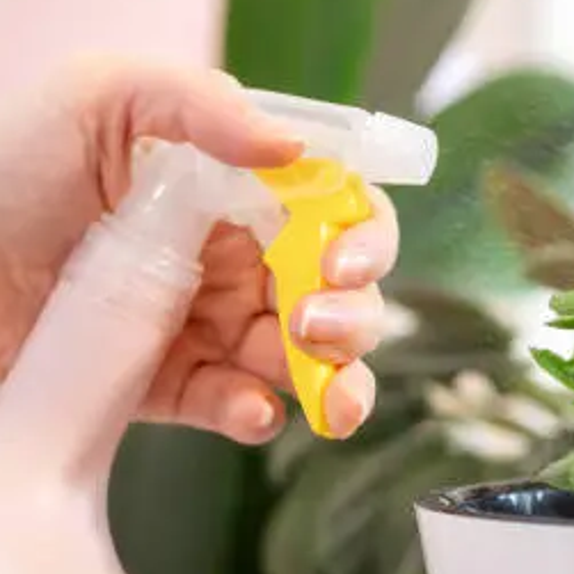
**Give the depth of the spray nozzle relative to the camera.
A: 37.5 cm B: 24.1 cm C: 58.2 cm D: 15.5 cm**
C: 58.2 cm

